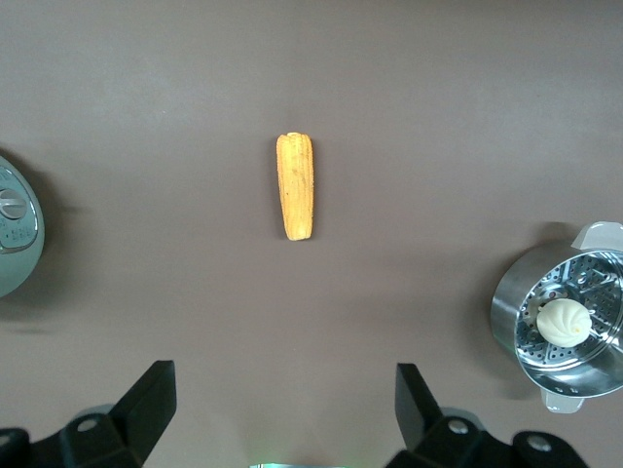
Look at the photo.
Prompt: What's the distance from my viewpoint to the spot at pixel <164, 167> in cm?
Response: I'd estimate 56.9 cm.

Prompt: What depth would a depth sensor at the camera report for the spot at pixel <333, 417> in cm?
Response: That's 66.3 cm.

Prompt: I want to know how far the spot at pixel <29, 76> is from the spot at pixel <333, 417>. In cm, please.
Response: Best guess: 71.9 cm.

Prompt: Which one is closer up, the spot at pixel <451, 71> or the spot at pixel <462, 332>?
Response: It's the spot at pixel <451, 71>.

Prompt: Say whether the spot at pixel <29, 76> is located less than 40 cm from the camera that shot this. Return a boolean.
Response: False

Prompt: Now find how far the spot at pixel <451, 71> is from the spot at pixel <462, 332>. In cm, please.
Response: Looks like 41.8 cm.

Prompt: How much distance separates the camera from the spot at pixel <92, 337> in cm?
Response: Close to 62.3 cm.

